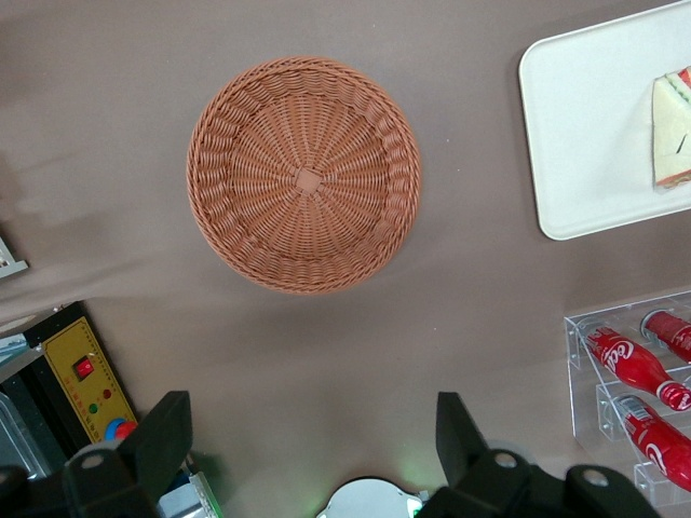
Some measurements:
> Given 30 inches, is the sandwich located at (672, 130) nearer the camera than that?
yep
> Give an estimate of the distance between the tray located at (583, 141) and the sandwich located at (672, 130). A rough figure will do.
About 4 inches, straight-line.
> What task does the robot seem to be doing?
Possibly moving food or drinks into a basket
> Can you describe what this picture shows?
A view from above shows a round woven basket, a sandwich on a white tray, red bottles in a clear rack, a black and yellow machine with a red switch, and dark gripper fingers at the bottom edge.
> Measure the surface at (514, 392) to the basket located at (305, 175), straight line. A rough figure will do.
Roughly 19 inches in a straight line.
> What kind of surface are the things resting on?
They are on a plain, smooth grey-brown surface.
